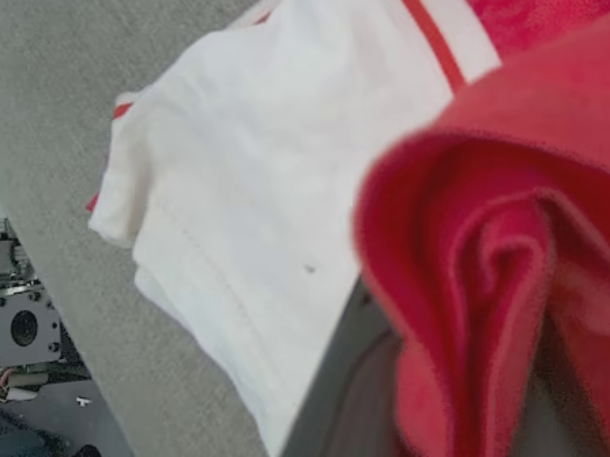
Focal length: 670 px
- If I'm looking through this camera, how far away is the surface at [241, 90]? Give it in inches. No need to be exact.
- About 7 inches.
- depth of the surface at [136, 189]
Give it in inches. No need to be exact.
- Its depth is about 8 inches.
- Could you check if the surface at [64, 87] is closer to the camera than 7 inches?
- no
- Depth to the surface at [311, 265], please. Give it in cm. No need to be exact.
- Maybe 17 centimeters.
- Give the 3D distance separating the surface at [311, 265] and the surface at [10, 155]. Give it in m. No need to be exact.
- approx 0.15 meters
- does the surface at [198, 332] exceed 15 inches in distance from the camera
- no
